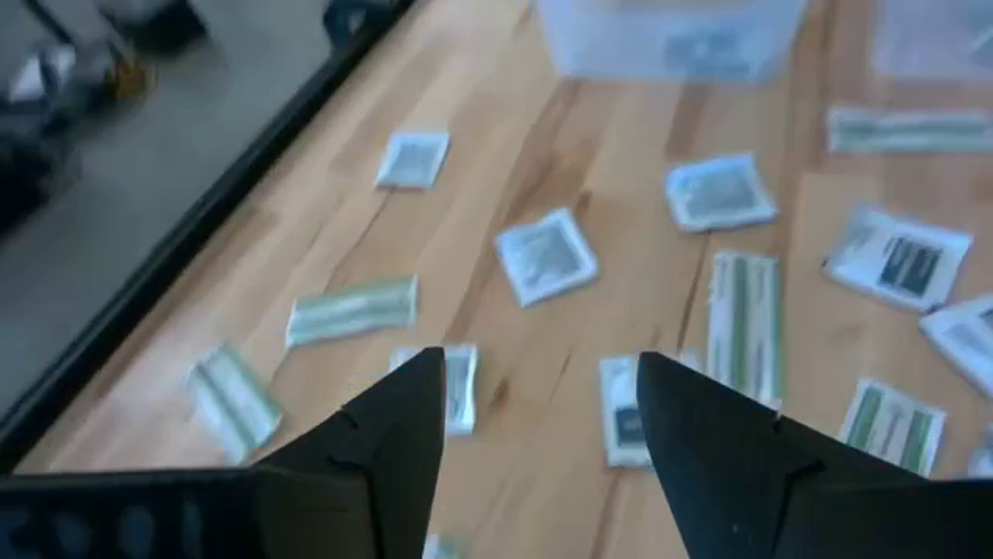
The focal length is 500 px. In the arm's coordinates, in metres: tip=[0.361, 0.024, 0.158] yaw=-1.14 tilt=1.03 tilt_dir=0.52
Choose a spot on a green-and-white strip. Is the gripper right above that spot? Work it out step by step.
Green-and-white strip: at (239, 410)
Spot straight below the gripper: (574, 533)
Offset right in the image ≈ -0.194 m
Offset up in the image ≈ 0.075 m
Image right, in the arm's axes = (cos(yaw), sin(yaw)) = (cos(-1.14), sin(-1.14)) = (0.418, -0.909)
Image up, in the arm's axes = (-sin(yaw), cos(yaw)) = (0.909, 0.418)
Move = offset right × image right + offset up × image up = -0.194 × (0.418, -0.909) + 0.075 × (0.909, 0.418) = (-0.013, 0.208) m
New position = tip + move = (0.361, 0.024) + (-0.013, 0.208) = (0.348, 0.232) m
Length of the move = √((-0.013)² + 0.208²) = 0.208 m
Lined up (within 0.02 m)? 0.208 ≥ 0.02, so no
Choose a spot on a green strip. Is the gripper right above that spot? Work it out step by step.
Green strip: at (911, 451)
Spot straight below the gripper: (574, 533)
Offset right in the image ≈ 0.149 m
Offset up in the image ≈ 0.025 m
Image right, in the arm's axes = (cos(yaw), sin(yaw)) = (cos(-1.14), sin(-1.14)) = (0.418, -0.909)
Image up, in the arm's axes = (-sin(yaw), cos(yaw)) = (0.909, 0.418)
Move = offset right × image right + offset up × image up = 0.149 × (0.418, -0.909) + 0.025 × (0.909, 0.418) = (0.085, -0.125) m
New position = tip + move = (0.361, 0.024) + (0.085, -0.125) = (0.446, -0.101) m
Length of the move = √(0.085² + (-0.125)²) = 0.151 m
Lined up (within 0.02 m)? 0.151 ≥ 0.02, so no
